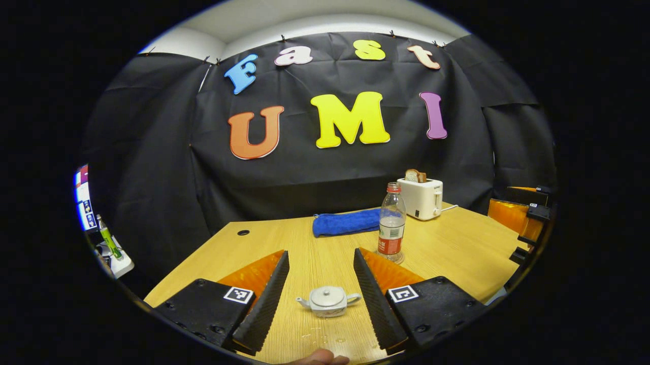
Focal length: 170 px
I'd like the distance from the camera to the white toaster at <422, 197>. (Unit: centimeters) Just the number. 50.5
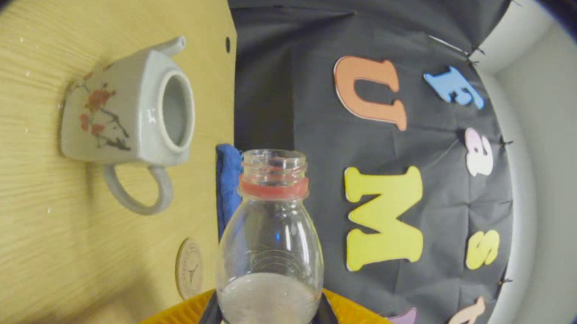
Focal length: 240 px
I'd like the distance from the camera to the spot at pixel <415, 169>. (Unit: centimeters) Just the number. 77.6
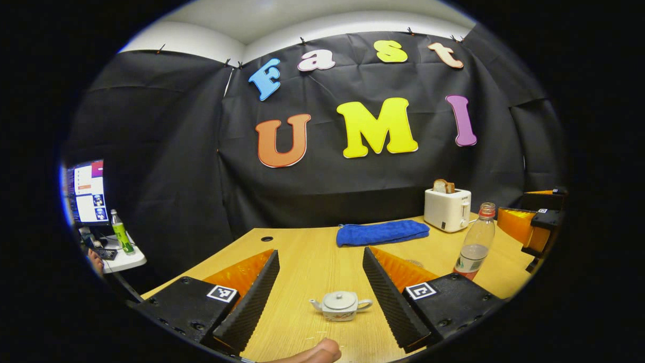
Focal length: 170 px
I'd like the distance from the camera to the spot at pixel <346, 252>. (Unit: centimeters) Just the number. 49.1
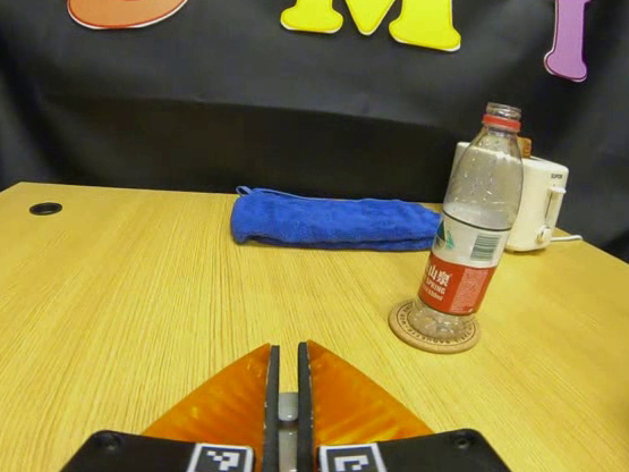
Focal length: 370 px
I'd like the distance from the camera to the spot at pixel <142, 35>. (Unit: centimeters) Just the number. 50.5
